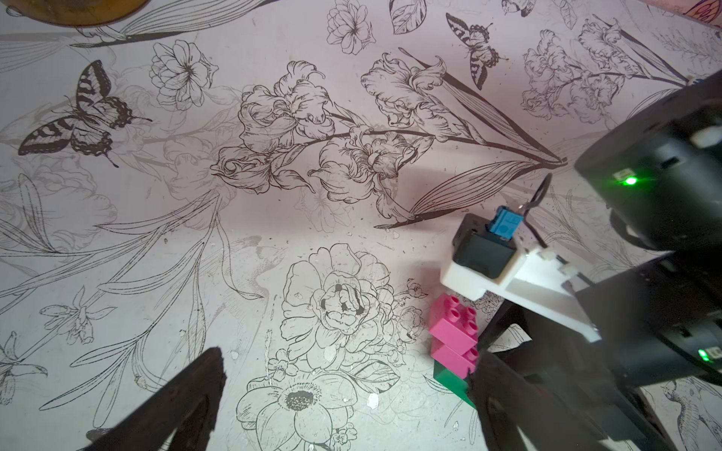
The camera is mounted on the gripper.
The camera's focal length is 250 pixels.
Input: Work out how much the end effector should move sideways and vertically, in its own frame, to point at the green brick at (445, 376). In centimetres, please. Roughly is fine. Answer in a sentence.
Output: The in-plane displacement from the gripper axis to the green brick at (445, 376) amounts to 8 centimetres to the right and 12 centimetres down.
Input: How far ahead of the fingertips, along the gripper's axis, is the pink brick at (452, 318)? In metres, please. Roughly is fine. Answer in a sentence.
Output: The along-axis distance from the fingertips to the pink brick at (452, 318) works out to 0.08 metres.
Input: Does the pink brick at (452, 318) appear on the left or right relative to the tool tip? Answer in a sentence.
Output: The lateral correction needed for the pink brick at (452, 318) is to the right.
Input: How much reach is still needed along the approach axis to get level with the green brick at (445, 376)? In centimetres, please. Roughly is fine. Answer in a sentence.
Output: Projected onto the approach axis, the distance from the fingertips to the green brick at (445, 376) comes to 7 centimetres.
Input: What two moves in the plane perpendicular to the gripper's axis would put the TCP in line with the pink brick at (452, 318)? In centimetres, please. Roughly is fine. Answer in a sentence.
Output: The alignment correction needed for the pink brick at (452, 318) in the gripper's own frame is 8 centimetres to the right and 7 centimetres down.
